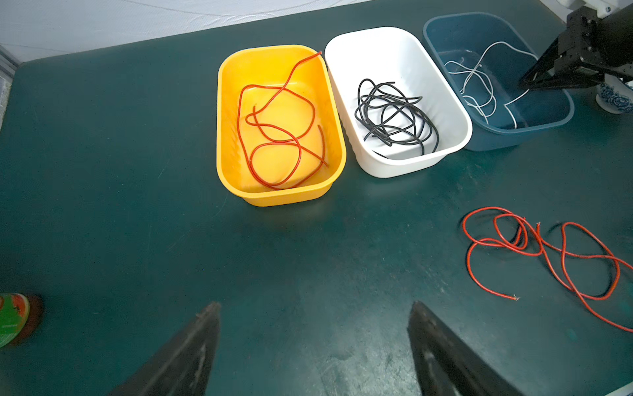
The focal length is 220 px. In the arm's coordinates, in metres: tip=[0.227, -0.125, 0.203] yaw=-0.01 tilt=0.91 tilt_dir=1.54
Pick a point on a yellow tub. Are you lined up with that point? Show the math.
Yellow tub: pixel (262, 66)
Where the gripper would land if lowered vertically: (307, 308)
Gap right in the picture ≈ -0.074 m
Gap up in the picture ≈ 0.344 m
Picture right, in the arm's axes = (cos(yaw), sin(yaw)) = (cos(-0.01), sin(-0.01)) = (1.000, -0.010)
Picture up, in the arm's axes = (-sin(yaw), cos(yaw)) = (0.010, 1.000)
Move = gap right × picture right + gap up × picture up = -0.074 × (1.000, -0.010) + 0.344 × (0.010, 1.000) = (-0.071, 0.345) m
Goal = tip + move = (0.227, -0.125) + (-0.071, 0.345) = (0.156, 0.220) m
Distance to move = √((-0.071)² + 0.345²) = 0.352 m
Lined up (within 0.02 m)? 0.352 ≥ 0.02, so no
